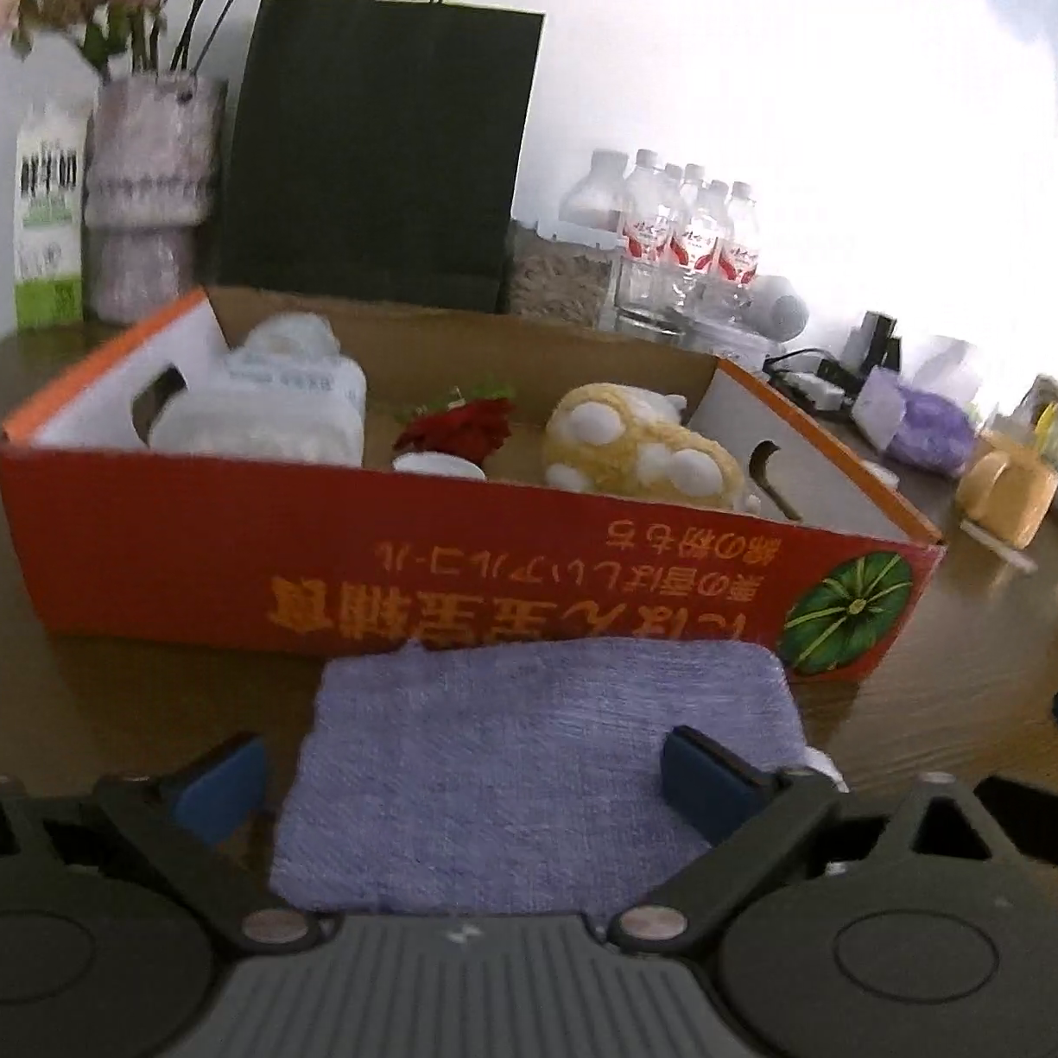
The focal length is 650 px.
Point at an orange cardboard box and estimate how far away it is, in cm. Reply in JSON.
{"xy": [384, 562], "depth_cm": 18.1}
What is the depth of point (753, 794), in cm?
10.3
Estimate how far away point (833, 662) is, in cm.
22.7
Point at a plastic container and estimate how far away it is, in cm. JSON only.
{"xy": [265, 405], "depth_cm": 19.0}
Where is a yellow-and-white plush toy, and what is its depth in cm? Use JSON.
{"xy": [632, 454], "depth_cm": 28.7}
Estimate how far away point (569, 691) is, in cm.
18.2
